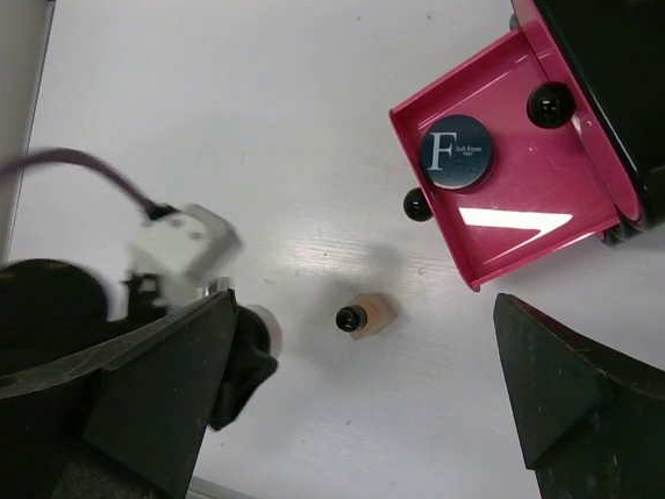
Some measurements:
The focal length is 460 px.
Could you estimate how far the dark-blue compact is from the fingertips of the gripper in metres? Return JSON. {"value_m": 0.260}
Along the approach direction, how far must the gripper still advance to reach the black box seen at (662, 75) in metres? Return JSON. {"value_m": 0.156}
How far ahead of the fingertips is the pink drawer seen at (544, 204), measured along the gripper's pointing direction in metres? Return JSON. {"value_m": 0.183}
With respect to the gripper, is the black box located on the left or on the right? Return JSON. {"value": "right"}
